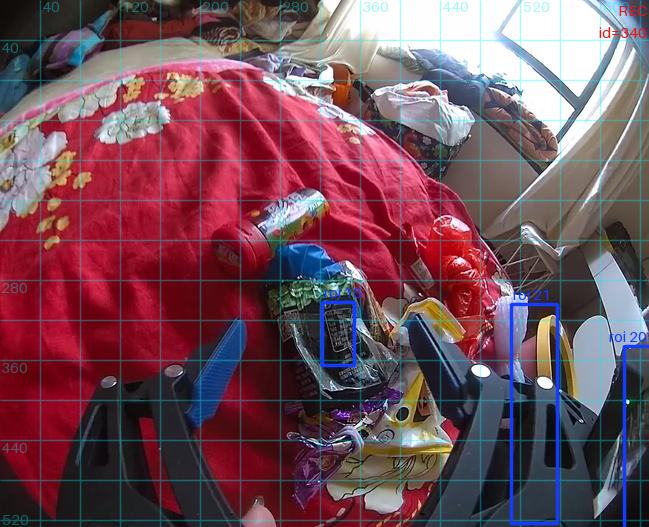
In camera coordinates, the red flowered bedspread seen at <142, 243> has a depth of 128 millimetres.
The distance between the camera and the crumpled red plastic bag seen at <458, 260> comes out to 191 millimetres.
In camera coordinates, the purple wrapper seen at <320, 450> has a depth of 84 millimetres.
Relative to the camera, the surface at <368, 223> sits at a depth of 242 millimetres.
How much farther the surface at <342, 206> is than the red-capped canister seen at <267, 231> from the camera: 96 millimetres.
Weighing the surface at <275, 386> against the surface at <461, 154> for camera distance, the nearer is the surface at <275, 386>.
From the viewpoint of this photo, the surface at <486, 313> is 241 millimetres away.
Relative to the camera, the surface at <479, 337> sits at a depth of 215 millimetres.
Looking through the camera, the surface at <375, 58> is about 1214 millimetres away.
